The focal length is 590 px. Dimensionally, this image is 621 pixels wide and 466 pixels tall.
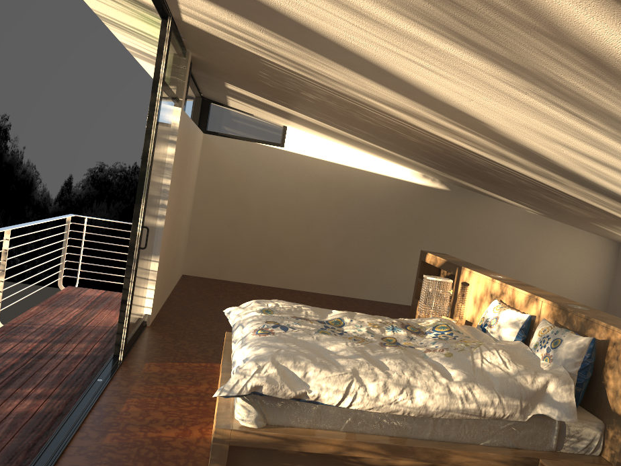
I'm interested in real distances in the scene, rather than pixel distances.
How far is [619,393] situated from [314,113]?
426 centimetres

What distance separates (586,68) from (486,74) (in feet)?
2.09

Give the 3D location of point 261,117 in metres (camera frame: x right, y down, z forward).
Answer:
(-0.68, -1.62, 8.36)

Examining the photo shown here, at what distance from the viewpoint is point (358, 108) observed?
5255 mm

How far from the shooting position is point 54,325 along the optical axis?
16.4 feet

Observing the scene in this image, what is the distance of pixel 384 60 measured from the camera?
11.4 feet

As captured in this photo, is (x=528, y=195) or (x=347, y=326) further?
(x=528, y=195)

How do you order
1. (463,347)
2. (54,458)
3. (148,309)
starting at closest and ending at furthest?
(54,458) → (463,347) → (148,309)

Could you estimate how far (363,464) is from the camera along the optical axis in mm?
3021

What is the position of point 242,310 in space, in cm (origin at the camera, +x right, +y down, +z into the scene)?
(-48, 55, 428)

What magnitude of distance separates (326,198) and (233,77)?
3014mm

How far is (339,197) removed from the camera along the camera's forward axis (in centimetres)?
854

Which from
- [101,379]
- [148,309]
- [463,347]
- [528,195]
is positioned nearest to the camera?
[463,347]

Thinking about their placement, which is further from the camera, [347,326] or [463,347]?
[347,326]

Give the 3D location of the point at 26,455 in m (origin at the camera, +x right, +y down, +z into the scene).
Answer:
(-1.33, 1.04, 2.85)

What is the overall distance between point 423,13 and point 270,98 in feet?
13.1

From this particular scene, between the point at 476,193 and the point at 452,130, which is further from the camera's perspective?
the point at 476,193

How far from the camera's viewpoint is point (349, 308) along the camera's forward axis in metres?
7.78

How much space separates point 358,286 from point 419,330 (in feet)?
14.9

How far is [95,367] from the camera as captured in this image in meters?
4.15

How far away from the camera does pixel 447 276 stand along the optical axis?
259 inches

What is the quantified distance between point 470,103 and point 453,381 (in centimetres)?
178

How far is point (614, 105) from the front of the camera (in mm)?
2868
